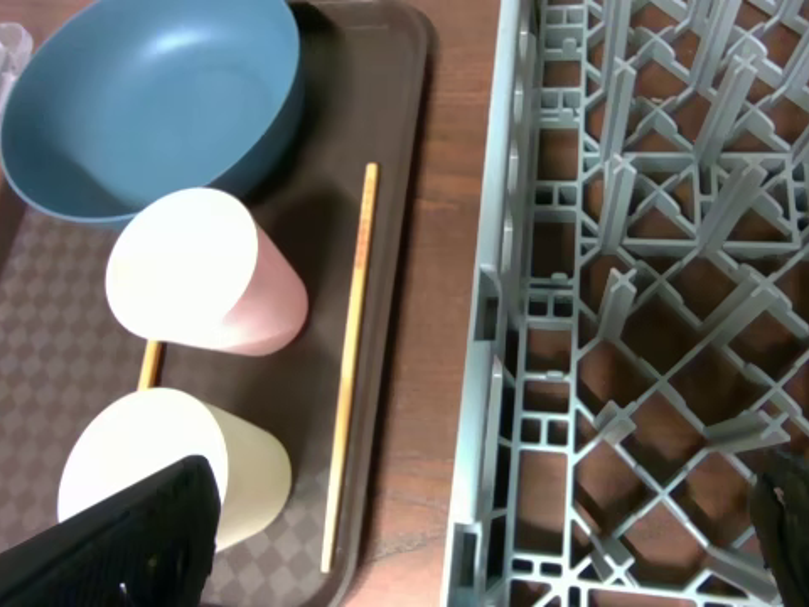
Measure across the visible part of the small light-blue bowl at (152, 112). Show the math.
Physical size ≈ 19.5 cm
Opposite edges: (5, 113), (299, 113)
Size in pixels = 299 - 5 = 294 px
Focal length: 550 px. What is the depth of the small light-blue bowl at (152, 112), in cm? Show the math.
Depth = focal length * physical size / size in pixels = 550 * 19.5 / 294 = 36.5 cm
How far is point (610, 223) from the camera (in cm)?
27.8
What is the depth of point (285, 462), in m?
0.305
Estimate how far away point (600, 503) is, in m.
0.277
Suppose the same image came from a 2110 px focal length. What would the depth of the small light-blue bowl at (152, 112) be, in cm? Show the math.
Depth = focal length * physical size / size in pixels = 2110 * 19.5 / 294 = 139.9 cm
